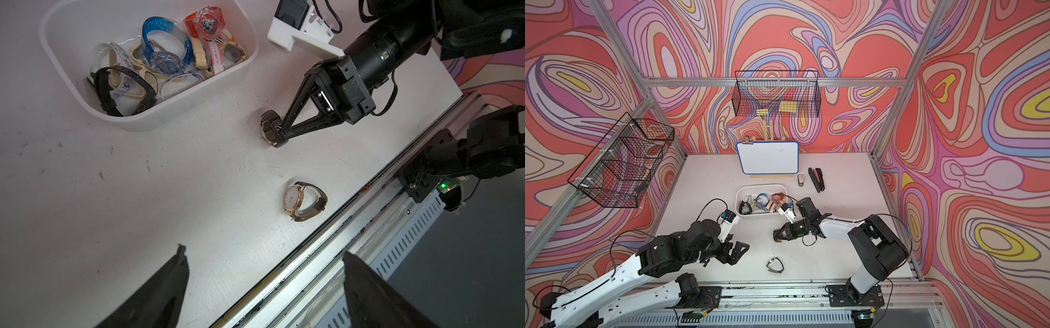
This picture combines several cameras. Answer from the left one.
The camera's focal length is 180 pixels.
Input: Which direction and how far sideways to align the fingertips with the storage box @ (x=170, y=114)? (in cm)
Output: left by 13.1
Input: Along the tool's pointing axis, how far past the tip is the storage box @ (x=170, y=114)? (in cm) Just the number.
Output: 19.6
